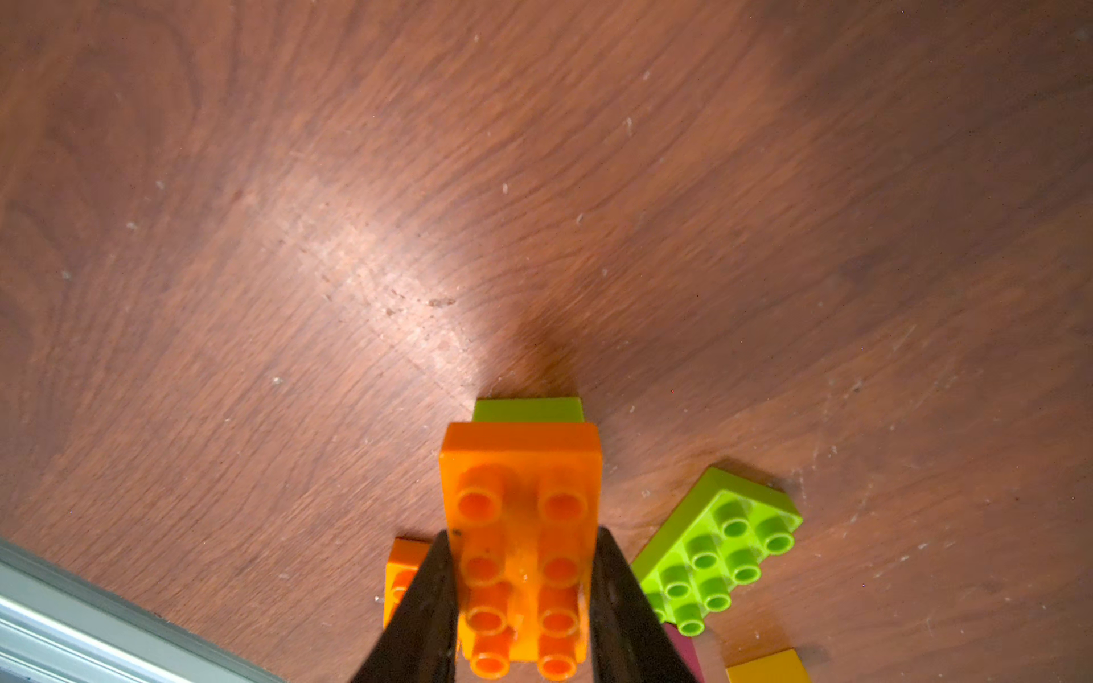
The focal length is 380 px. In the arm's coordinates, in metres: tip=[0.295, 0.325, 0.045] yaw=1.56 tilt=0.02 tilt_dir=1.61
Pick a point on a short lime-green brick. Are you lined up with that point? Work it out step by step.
Short lime-green brick: at (526, 410)
Going straight down, the gripper lands at: (532, 554)
Error right in the picture ~ -0.001 m
Error up in the picture ~ 0.021 m
Picture right, in the arm's axes = (cos(yaw), sin(yaw)) = (cos(1.56), sin(1.56)) = (0.011, 1.000)
Picture up, in the arm's axes = (-sin(yaw), cos(yaw)) = (-1.000, 0.011)
Move = error right * picture right + error up * picture up = -0.001 * (0.011, 1.000) + 0.021 * (-1.000, 0.011) = (-0.021, -0.001) m
Target = tip + move = (0.295, 0.325) + (-0.021, -0.001) = (0.274, 0.324) m
Distance to move = sqrt((-0.021)**2 + (-0.001)**2) = 0.021 m
Lined up (within 0.02 m)? 0.021 >= 0.02, so no
